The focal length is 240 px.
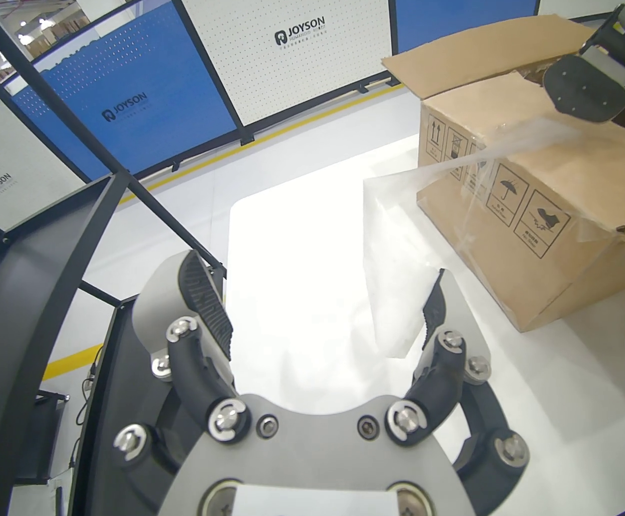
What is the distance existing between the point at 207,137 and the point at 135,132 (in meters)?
0.593

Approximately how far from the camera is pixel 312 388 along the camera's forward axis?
273mm

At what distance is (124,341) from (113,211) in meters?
0.468

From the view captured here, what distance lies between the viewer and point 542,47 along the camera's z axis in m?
0.259

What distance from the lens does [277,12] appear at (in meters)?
1.662

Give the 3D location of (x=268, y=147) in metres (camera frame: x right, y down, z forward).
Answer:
(-0.383, -0.974, 2.088)

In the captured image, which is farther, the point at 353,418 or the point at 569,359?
the point at 569,359

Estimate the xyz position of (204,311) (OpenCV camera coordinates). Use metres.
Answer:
(-0.043, 0.021, 0.094)

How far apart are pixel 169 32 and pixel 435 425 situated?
2505 mm

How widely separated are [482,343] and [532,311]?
7.69 inches

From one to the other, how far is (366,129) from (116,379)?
200.0 cm

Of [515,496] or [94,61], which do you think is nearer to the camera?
[515,496]

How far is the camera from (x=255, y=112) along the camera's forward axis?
2.154 meters

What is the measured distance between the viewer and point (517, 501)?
0.542 ft

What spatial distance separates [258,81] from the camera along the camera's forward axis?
1.972 m

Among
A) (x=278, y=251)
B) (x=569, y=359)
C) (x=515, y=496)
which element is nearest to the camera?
(x=515, y=496)

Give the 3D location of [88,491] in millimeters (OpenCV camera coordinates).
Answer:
(-493, 511, 464)

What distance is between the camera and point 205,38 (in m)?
1.685

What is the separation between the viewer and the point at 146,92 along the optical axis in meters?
1.840

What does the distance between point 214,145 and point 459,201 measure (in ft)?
8.197

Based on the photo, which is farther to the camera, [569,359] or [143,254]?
[143,254]

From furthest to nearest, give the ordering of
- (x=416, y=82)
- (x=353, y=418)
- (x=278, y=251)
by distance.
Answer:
(x=278, y=251) > (x=416, y=82) > (x=353, y=418)

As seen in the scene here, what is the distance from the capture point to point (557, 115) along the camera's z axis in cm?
18.7
